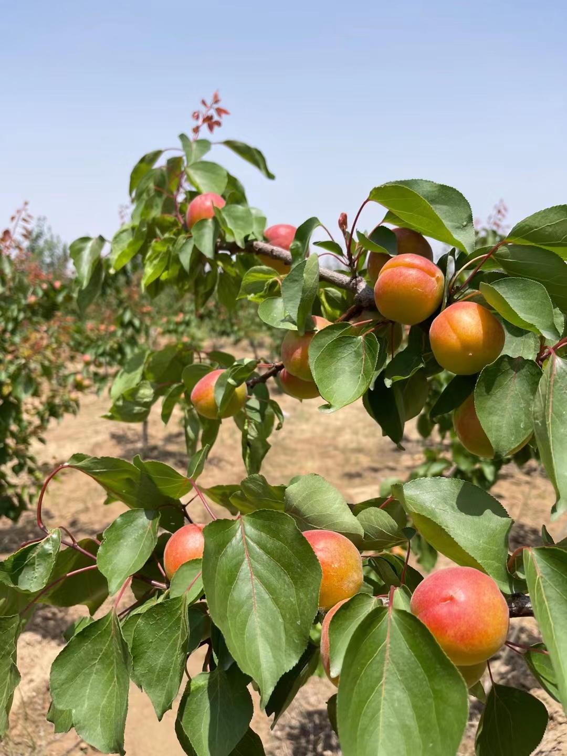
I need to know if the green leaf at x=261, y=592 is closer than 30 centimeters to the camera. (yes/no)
no
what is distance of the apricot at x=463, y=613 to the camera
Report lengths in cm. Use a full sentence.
The apricot at x=463, y=613 has a depth from the camera of 36.1 centimeters.
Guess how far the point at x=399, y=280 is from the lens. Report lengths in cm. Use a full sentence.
Measured from the camera, the point at x=399, y=280 is 44.7 centimeters away.
